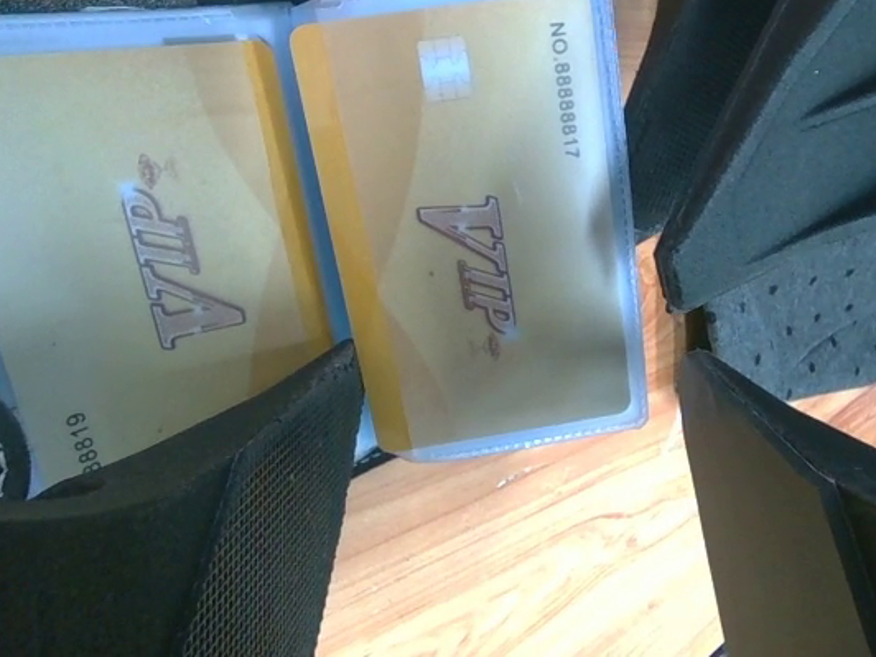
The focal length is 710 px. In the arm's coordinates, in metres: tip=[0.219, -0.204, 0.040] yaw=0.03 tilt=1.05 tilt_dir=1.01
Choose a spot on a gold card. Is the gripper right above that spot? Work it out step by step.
Gold card: pixel (114, 158)
Going straight down, the gripper lands at: (528, 357)
Offset right in the picture ≈ -0.072 m
Offset up in the picture ≈ 0.037 m
Picture right, in the arm's axes = (cos(yaw), sin(yaw)) = (cos(0.03), sin(0.03)) = (1.000, 0.030)
Picture up, in the arm's axes = (-sin(yaw), cos(yaw)) = (-0.030, 1.000)
Move = offset right · picture right + offset up · picture up = -0.072 · (1.000, 0.030) + 0.037 · (-0.030, 1.000) = (-0.073, 0.035) m
New position = tip + move = (0.219, -0.204) + (-0.073, 0.035) = (0.146, -0.169) m
Length of the move = √((-0.073)² + 0.035²) = 0.081 m
Lined up (within 0.02 m)? 0.081 ≥ 0.02, so no
